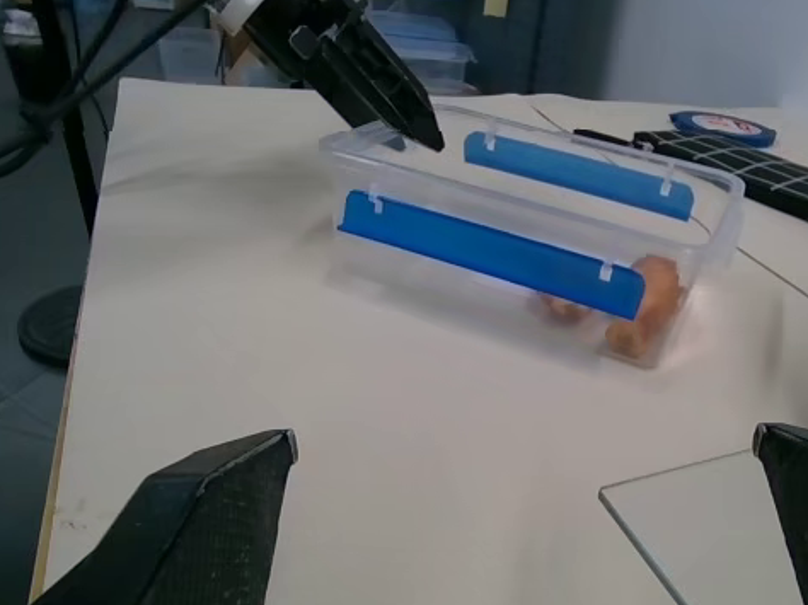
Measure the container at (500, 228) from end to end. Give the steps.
Physical size ≈ 18.2 cm
Edges: (336, 189), (706, 277)
Apparent size = √((706 - 336)² + (277 - 189)²) = 380 px
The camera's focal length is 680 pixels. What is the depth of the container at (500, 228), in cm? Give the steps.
Depth = focal length × physical size / apparent size = 680 × 18.2 / 380 = 32.6 cm
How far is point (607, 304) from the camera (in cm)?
30.0
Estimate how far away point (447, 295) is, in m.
0.36
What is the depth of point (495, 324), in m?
0.34
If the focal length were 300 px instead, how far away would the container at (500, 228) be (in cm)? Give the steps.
Depth = focal length × physical size / apparent size = 300 × 18.2 / 380 = 14.4 cm
